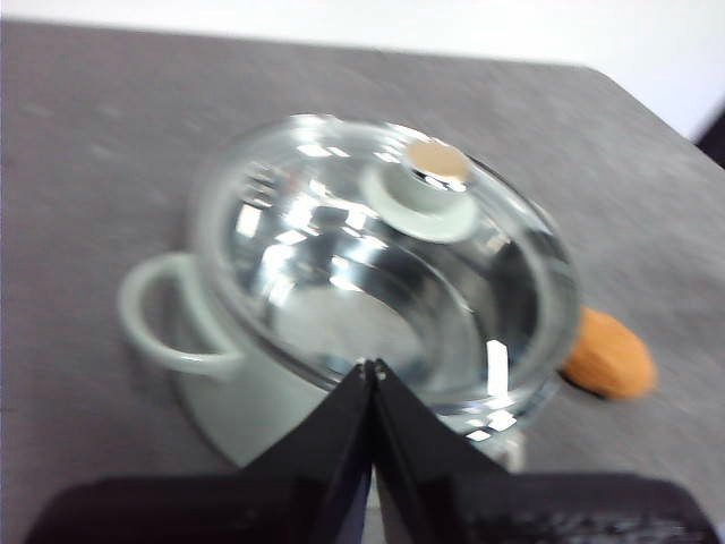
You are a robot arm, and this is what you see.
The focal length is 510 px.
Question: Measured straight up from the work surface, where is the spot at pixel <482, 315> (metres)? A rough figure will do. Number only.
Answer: 0.08

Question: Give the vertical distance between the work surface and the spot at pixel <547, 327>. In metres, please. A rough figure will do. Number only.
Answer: 0.13

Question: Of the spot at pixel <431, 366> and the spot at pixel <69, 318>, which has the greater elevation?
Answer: spot at pixel <431, 366>

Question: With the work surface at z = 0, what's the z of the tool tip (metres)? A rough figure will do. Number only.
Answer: 0.22

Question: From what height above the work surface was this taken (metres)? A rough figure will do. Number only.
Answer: 0.33

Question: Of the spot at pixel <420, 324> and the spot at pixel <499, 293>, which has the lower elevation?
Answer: spot at pixel <420, 324>

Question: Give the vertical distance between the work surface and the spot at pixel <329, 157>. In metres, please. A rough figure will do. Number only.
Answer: 0.12

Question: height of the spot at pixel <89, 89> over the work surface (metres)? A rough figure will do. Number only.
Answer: 0.00

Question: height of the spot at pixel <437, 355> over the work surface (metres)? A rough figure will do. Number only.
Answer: 0.03

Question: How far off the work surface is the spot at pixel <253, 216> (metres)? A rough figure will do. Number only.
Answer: 0.11

